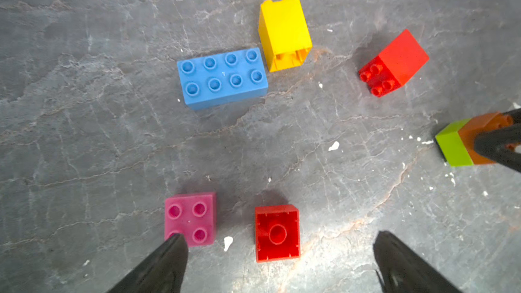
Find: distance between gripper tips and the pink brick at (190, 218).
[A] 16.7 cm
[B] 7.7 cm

[B] 7.7 cm

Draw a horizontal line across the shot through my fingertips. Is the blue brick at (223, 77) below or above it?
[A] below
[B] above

[B] above

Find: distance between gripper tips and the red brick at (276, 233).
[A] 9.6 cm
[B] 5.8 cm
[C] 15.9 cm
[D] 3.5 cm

[B] 5.8 cm

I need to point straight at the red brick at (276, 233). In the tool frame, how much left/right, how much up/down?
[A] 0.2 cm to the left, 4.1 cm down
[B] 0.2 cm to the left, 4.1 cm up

[A] 0.2 cm to the left, 4.1 cm down

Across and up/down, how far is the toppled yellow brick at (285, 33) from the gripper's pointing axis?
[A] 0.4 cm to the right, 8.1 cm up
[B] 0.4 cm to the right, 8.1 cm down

[A] 0.4 cm to the right, 8.1 cm up

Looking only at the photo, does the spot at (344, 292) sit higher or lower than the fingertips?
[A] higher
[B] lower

[B] lower

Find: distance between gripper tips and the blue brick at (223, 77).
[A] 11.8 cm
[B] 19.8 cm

[A] 11.8 cm

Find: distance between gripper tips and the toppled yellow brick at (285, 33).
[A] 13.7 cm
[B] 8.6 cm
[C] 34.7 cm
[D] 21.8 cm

[A] 13.7 cm

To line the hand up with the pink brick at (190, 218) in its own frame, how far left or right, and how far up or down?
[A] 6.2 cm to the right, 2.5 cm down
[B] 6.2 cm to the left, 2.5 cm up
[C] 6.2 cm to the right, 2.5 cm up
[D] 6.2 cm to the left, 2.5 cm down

[D] 6.2 cm to the left, 2.5 cm down

